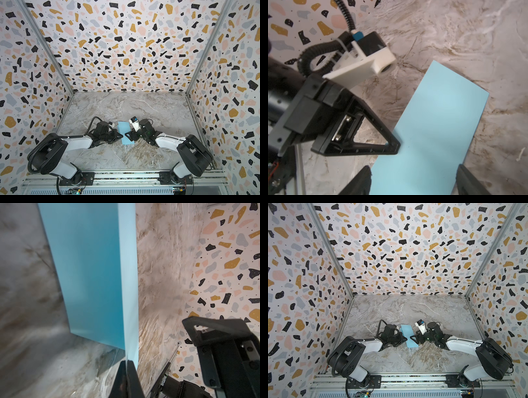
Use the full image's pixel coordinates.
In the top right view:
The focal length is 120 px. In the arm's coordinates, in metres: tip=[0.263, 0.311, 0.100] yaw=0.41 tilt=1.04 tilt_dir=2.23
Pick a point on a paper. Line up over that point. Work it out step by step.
Paper: at (430, 136)
Going straight down, the gripper lands at: (433, 172)
Offset right in the image ≈ 0.000 m
Offset up in the image ≈ 0.040 m
Image right, in the arm's axes = (cos(yaw), sin(yaw)) = (cos(0.41), sin(0.41)) = (0.917, 0.399)
Image up, in the arm's axes = (-sin(yaw), cos(yaw)) = (-0.399, 0.917)
Move = offset right · image right + offset up · image up = 0.000 · (0.917, 0.399) + 0.040 · (-0.399, 0.917) = (-0.016, 0.037) m
Target = tip + move = (0.263, 0.311) + (-0.016, 0.037) = (0.247, 0.348) m
Length of the move = √((-0.016)² + 0.037²) = 0.040 m
Lined up before the move (within 0.02 m)? 0.040 ≥ 0.02, so no
